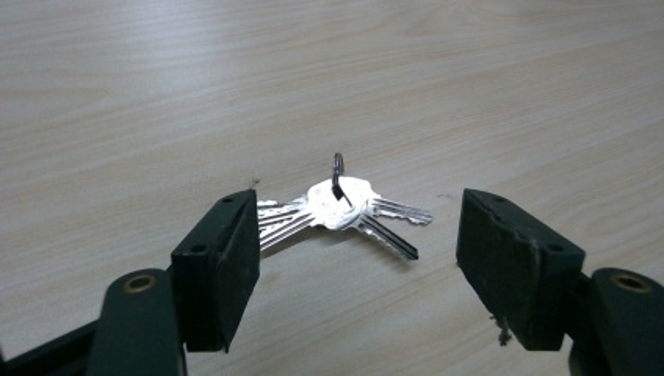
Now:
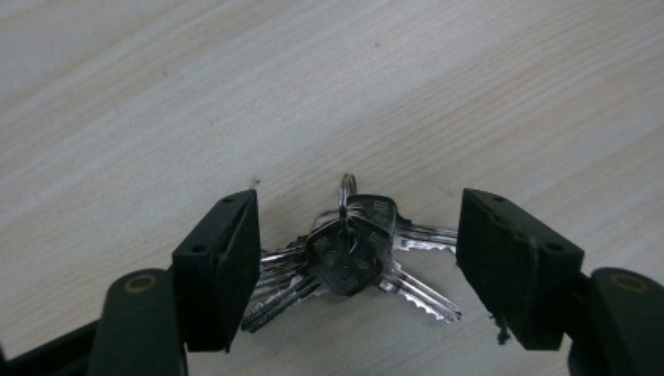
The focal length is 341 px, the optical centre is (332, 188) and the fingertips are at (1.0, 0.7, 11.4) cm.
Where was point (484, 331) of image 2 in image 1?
[444, 281]
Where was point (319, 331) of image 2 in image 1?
[308, 266]
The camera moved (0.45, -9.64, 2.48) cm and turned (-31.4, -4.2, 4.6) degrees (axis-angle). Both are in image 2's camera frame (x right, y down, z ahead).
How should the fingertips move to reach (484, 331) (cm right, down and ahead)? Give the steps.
Same point in image 1: (444, 281)
Lens distortion: small
Without the rotation = (444, 281) rotated by (31.4, 4.2, -4.6) degrees = (474, 78)
Disparity in y = 78 − 331 = -253 px
Pixels from centre = 78 − 188 = -110 px
Depth = (focal length × move down − pixels from centre × move ahead) ÷ disparity = (341 × (-9.64) − (-110) × 2.48) ÷ (-253) = (-3287.24 − (-272.8)) ÷ (-253) = -3014.44 ÷ (-253) = 11.9 cm
Right of the camera = (x − centre x) × depth ÷ focal length = (484 − 332) × 11.9 ÷ 341 = 5.3 cm
Down from the camera = (y − centre y) × depth ÷ focal length = (331 − 188) × 11.9 ÷ 341 = 5.0 cm
From the fingertips = (right, down, depth) − fingertips = (5.3, 5.0, 11.9) − (1.0, 0.7, 11.4) = (4.3, 4.3, 0.5) cm
Between the fingers? no
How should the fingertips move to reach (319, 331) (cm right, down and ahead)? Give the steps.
Same point in image 1: (308, 266)
Lens distortion: small
Without the rotation = (308, 266) rotated by (31.4, 4.2, -4.6) degrees = (332, 75)
Disparity in y = 75 − 331 = -256 px
Pixels from centre = 75 − 188 = -113 px
Depth = (focal length × move down − pixels from centre × move ahead) ÷ disparity = (341 × (-9.64) − (-113) × 2.48) ÷ (-256) = (-3287.24 − (-280.24)) ÷ (-256) = -3007 ÷ (-256) = 11.7 cm
Right of the camera = (x − centre x) × depth ÷ focal length = (319 − 332) × 11.7 ÷ 341 = -0.4 cm
Down from the camera = (y − centre y) × depth ÷ focal length = (331 − 188) × 11.7 ÷ 341 = 4.9 cm
From the fingertips = (right, down, depth) − fingertips = (-0.4, 4.9, 11.7) − (1.0, 0.7, 11.4) = (-1.4, 4.2, 0.3) cm
Between the fingers? no
